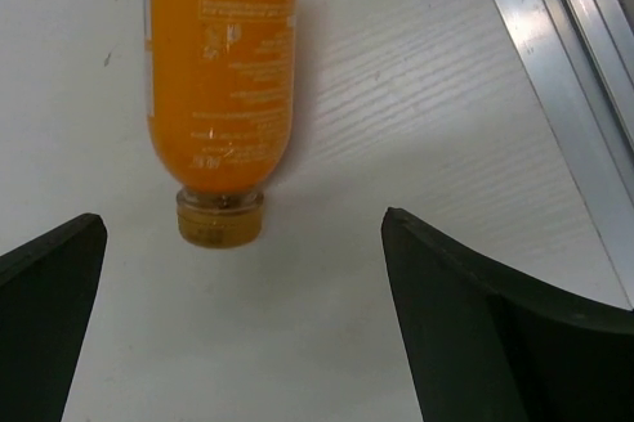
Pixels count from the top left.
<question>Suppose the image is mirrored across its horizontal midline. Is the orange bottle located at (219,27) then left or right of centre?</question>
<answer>left</answer>
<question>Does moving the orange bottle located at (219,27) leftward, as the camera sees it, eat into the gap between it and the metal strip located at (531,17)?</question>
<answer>no</answer>
